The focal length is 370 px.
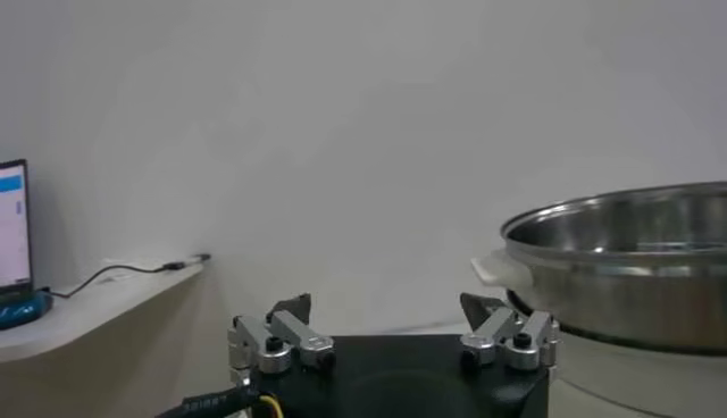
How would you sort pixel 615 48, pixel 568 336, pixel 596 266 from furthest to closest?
1. pixel 615 48
2. pixel 568 336
3. pixel 596 266

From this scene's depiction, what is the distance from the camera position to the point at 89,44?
0.67m

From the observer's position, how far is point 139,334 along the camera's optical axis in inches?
28.98

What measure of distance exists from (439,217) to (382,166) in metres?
0.14

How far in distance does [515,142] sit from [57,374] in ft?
3.30

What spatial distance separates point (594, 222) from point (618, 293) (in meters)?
0.25

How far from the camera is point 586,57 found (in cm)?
64.7

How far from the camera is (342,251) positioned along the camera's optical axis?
2.317ft

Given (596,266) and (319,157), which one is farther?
(319,157)

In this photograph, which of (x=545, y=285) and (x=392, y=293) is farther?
(x=392, y=293)

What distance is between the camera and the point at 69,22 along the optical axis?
666 mm

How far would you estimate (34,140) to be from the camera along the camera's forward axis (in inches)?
27.38

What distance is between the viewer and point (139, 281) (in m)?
0.61

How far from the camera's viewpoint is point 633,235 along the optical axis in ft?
1.57

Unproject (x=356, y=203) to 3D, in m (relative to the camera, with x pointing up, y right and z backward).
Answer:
(0.016, -0.020, -0.694)

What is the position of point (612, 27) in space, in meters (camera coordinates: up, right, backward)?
(0.319, 0.425, -0.639)

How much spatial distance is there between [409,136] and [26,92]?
0.71 m

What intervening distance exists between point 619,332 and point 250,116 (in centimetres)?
62.7

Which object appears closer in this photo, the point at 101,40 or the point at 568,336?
the point at 568,336

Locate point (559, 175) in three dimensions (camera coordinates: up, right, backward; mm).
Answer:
(67, 350, -675)

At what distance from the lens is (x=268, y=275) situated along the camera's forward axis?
2.348 feet

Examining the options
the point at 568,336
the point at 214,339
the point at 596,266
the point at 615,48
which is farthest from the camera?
the point at 214,339

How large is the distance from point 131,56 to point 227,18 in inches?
7.54
